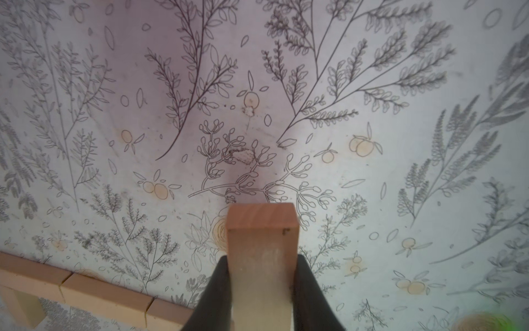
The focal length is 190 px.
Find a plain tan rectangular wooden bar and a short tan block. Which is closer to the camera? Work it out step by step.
Plain tan rectangular wooden bar: pixel (261, 225), depth: about 7.6 cm
Short tan block: pixel (114, 302), depth: about 18.3 cm
Comparison: 7.6 < 18.3
Answer: plain tan rectangular wooden bar
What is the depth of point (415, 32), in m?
0.09
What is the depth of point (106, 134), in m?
0.13
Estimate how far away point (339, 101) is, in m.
0.10
